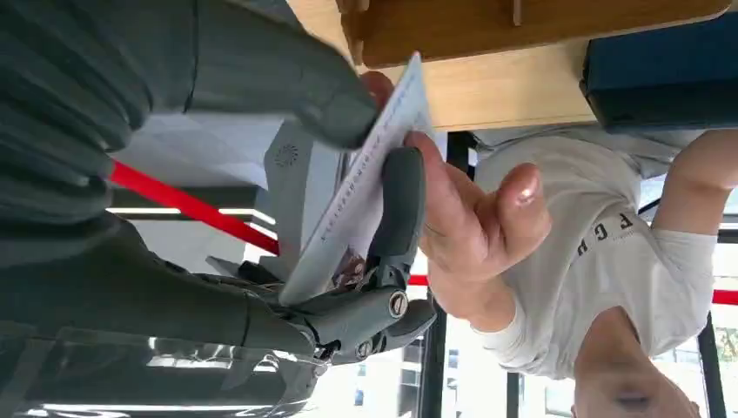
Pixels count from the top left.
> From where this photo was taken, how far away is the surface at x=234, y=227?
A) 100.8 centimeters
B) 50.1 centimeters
A
